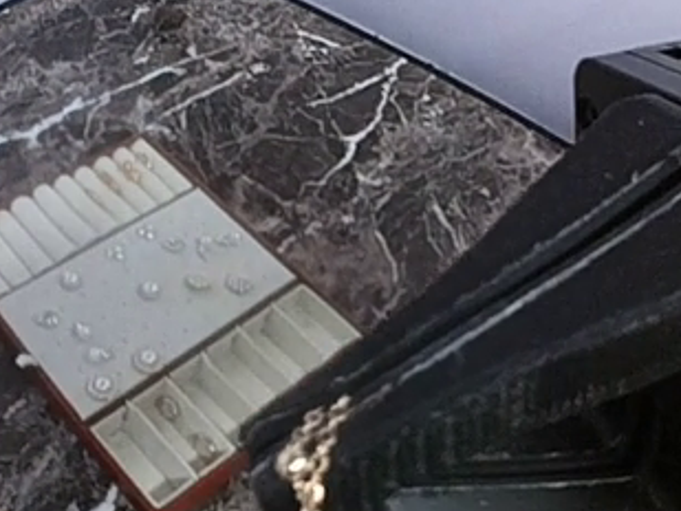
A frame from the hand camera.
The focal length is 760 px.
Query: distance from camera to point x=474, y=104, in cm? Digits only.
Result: 61.1
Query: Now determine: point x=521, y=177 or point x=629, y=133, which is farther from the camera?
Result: point x=521, y=177
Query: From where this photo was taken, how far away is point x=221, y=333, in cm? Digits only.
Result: 39.7
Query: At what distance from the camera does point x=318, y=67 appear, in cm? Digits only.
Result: 60.3
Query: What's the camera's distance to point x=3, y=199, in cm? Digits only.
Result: 45.2
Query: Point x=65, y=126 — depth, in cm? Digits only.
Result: 50.6
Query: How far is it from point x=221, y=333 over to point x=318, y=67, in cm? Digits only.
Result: 28.7
